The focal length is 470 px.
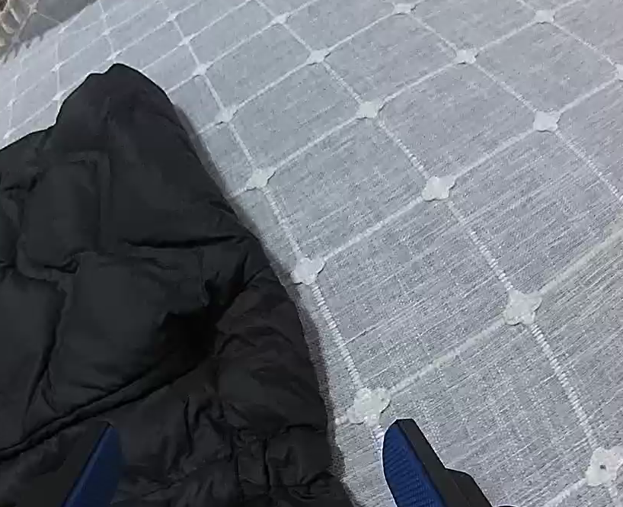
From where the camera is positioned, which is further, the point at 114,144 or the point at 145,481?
the point at 114,144

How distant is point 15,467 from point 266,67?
0.962ft

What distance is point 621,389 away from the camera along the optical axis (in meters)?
0.146

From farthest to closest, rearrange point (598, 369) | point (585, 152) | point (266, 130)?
point (266, 130) > point (585, 152) > point (598, 369)

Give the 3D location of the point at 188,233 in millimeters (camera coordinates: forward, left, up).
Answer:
(209, 55, 9)

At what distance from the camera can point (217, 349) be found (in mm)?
185

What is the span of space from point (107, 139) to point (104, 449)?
19.0 centimetres

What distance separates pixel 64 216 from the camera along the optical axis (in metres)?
0.223

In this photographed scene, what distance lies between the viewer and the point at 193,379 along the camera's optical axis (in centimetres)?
17.8

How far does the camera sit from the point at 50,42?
0.492m

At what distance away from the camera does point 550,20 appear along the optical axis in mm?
256

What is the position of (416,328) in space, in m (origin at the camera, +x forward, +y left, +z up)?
(0.187, -0.043, -0.029)

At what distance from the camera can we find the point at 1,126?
418 millimetres

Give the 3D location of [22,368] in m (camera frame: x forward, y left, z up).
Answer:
(0.196, 0.142, -0.055)

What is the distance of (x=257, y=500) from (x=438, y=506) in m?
0.085

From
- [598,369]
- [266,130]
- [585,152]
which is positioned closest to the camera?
[598,369]

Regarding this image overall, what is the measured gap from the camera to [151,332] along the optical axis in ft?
0.616

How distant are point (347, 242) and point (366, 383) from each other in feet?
0.222

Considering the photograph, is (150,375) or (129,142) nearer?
(150,375)

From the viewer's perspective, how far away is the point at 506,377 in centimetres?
16.4

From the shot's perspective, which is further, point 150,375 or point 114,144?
point 114,144

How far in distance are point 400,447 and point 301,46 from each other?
0.285 meters

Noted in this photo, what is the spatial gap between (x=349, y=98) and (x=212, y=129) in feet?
0.298
